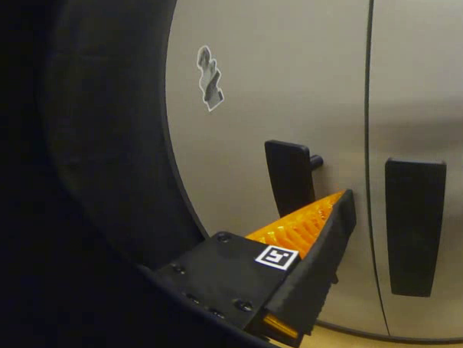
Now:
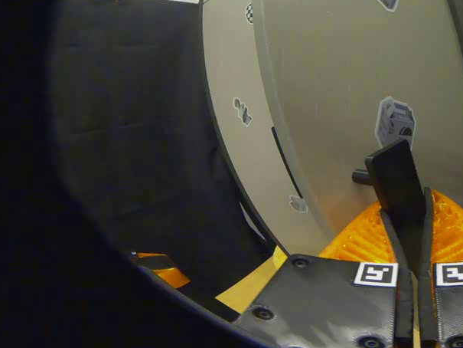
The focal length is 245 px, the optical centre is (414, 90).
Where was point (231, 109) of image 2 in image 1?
[192, 67]
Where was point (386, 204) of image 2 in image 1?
on the gripper
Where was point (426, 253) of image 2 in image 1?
on the gripper
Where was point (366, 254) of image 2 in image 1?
on the gripper
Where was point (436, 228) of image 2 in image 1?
on the gripper
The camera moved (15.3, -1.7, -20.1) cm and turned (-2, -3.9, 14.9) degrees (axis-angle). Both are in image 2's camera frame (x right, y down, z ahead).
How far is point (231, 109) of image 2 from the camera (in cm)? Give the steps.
Same point in image 1: (192, 67)
Lens distortion: too large to triangulate
Estimated depth ~ 37.1 cm
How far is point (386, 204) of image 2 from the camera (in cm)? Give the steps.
Same point in image 1: it moves with the camera, so can't triangulate
Estimated depth ~ 11.6 cm
